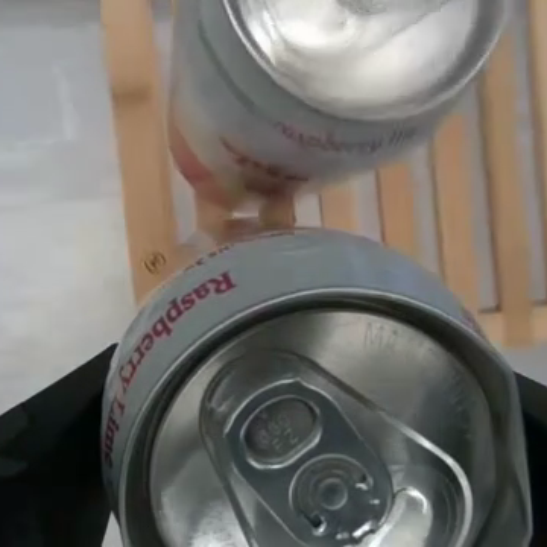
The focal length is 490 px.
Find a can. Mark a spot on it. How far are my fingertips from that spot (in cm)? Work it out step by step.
Where the fingertips would meet: at (271, 364), depth: about 11.0 cm
Can: at (315, 424), depth: about 6.8 cm
Ahead = object depth - fingertip depth = 6.8 - 11.0 = -4.2 cm
Right of the fingertips: about 0.2 cm
Down from the fingertips: about 0.1 cm
Distance = sqrt(ahead^2 + right^2 + down^2) = sqrt((-4.2)^2 + 0.2^2 + 0.1^2) = 4.2 cm
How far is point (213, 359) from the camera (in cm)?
6.7
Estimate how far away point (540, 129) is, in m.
0.221
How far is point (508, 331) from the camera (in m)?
0.225
